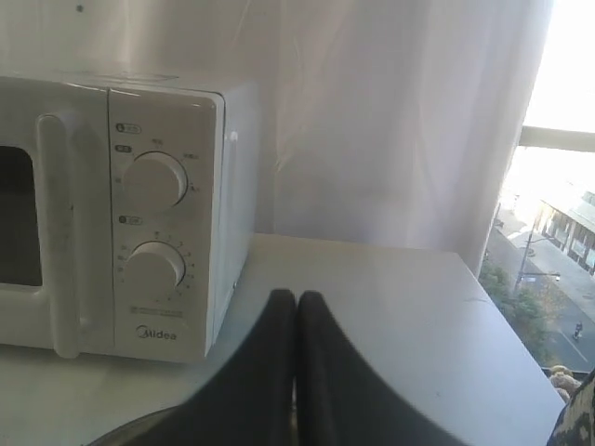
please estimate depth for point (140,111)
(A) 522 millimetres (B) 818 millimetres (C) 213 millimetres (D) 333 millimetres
(D) 333 millimetres
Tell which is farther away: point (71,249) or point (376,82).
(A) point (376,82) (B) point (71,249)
(A) point (376,82)
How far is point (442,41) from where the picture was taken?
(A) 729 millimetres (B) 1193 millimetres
(A) 729 millimetres
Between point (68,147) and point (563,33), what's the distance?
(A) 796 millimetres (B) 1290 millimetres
(A) 796 millimetres
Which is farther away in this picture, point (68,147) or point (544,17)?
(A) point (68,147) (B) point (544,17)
(B) point (544,17)
